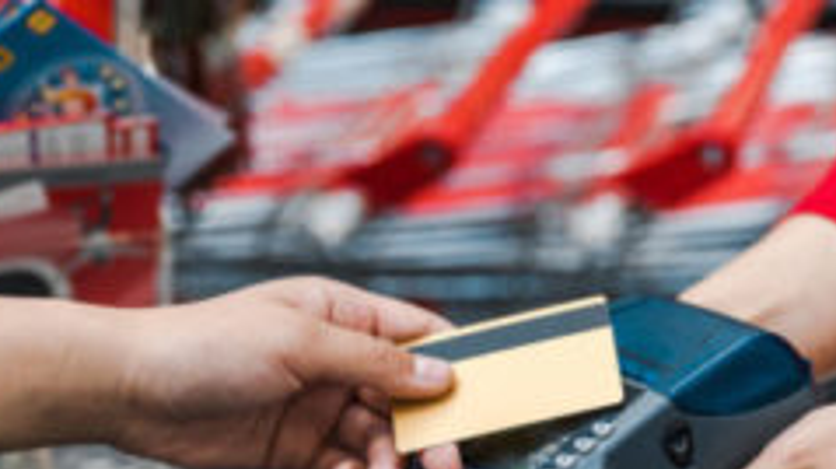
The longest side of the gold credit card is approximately 0.08 m.
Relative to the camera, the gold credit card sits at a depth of 1.20 m.
